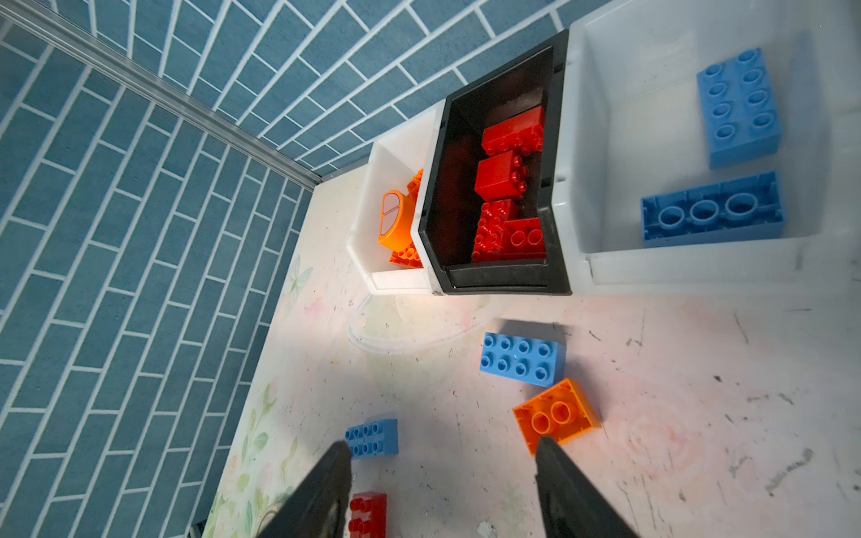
### Is the gap between the fingertips and the red lego at (518,133) smaller than 380 millimetres?
A: No
B: Yes
B

### Which way should you move, and how far in each direction, so you point directly at the blue lego at (737,97)?
A: right 193 millimetres; up 99 millimetres
B: left 193 millimetres; down 99 millimetres
C: right 193 millimetres; down 99 millimetres
D: left 193 millimetres; up 99 millimetres
A

### Must the jaws be moved left so they line up with the blue brick at (372,440)?
A: No
B: Yes
B

